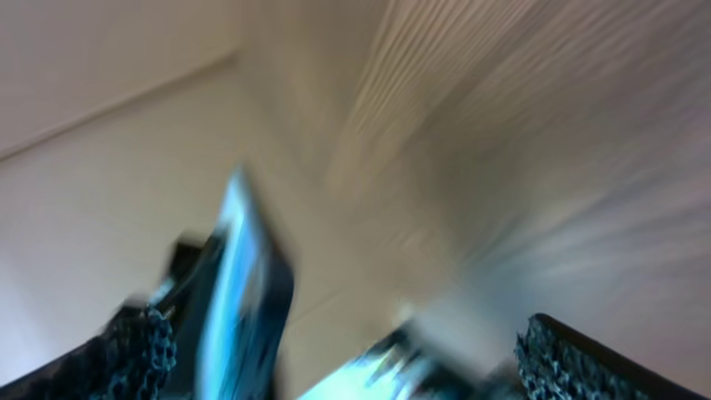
Does point [448, 200] or point [473, 122] sit farther from the camera?
Options: point [448, 200] | point [473, 122]
point [448, 200]
How far apart are point [76, 295] and point [192, 286] in real space, point to point?
Options: 759 mm | 1326 mm
759 mm
Say how much deeper point [418, 86] sits than point [192, 286].
Options: 158 mm | 95 mm
95 mm
What's the z-distance of point [537, 236] from the camera?
Options: 76 mm | 136 mm | 42 mm | 243 mm
243 mm
what depth is point [76, 295] at
Options: 1103 mm | 733 mm
733 mm
How far away from the viewer does point [216, 41] sit?
Options: 1101 mm | 778 mm
778 mm
